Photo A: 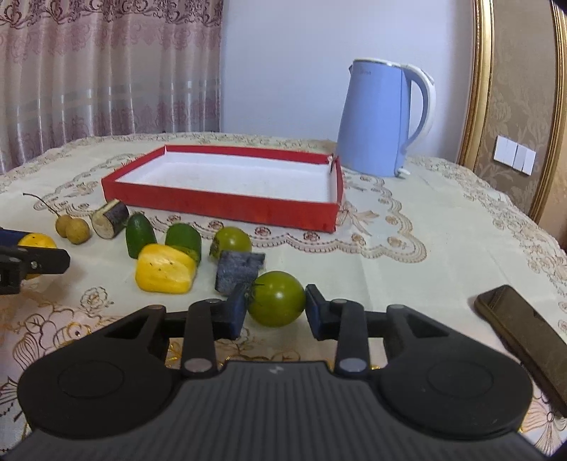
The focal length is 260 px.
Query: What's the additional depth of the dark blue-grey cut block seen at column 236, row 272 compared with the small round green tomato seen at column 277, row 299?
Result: 56 mm
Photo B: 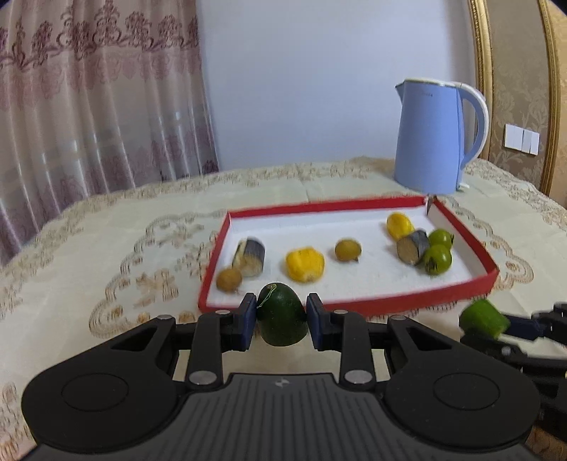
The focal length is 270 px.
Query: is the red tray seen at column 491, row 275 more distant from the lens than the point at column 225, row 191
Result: No
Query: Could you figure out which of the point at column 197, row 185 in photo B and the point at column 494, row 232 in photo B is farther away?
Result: The point at column 197, row 185 in photo B
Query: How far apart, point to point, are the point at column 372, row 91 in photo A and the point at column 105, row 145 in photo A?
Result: 685 mm
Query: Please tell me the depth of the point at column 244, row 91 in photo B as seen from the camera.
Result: 1149 mm
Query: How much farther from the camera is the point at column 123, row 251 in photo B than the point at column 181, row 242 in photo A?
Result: 165 mm
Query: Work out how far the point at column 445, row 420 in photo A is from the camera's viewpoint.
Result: 33 mm
